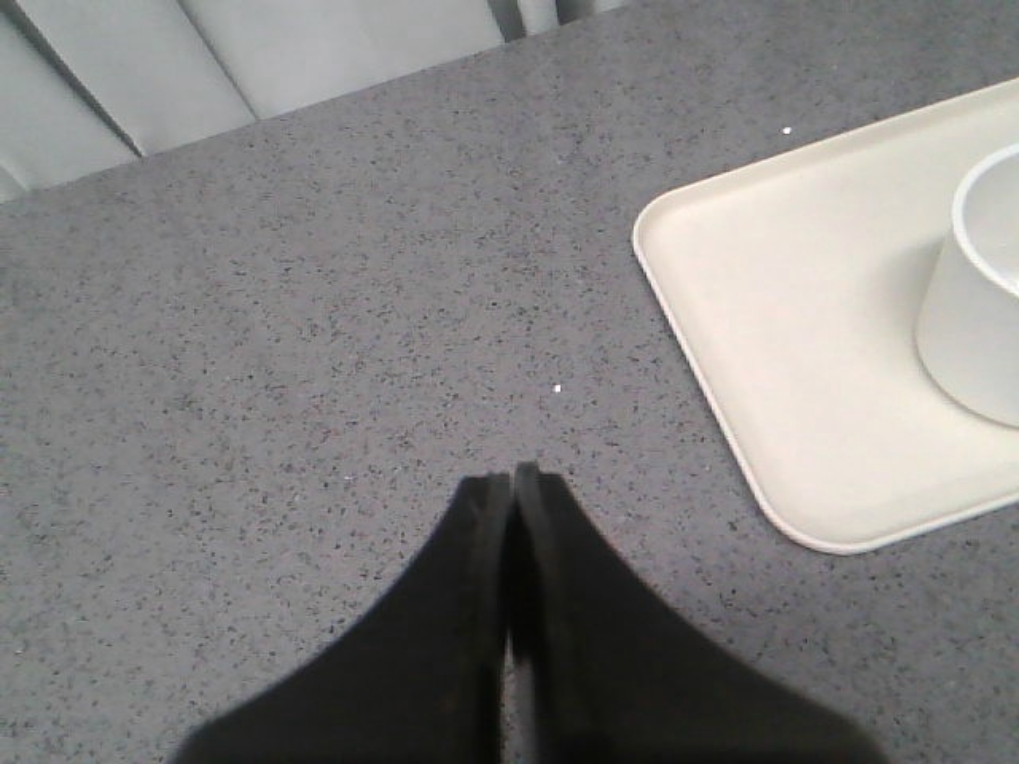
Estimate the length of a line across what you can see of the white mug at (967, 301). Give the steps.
Actual span ~ 10.0 cm
Edge pixels: (967, 174), (967, 406)
Span in pixels = 406 - 174 = 232 px
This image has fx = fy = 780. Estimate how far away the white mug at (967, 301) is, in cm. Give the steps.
Distance from the camera = focal length * actual span / span in pixels = 780 * 10.0 / 232 = 33.6 cm
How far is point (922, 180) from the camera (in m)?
0.426
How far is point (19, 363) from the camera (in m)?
0.486
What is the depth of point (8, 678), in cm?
36.8
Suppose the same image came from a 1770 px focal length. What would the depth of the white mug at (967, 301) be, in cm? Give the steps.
Distance from the camera = focal length * actual span / span in pixels = 1770 * 10.0 / 232 = 76.3 cm
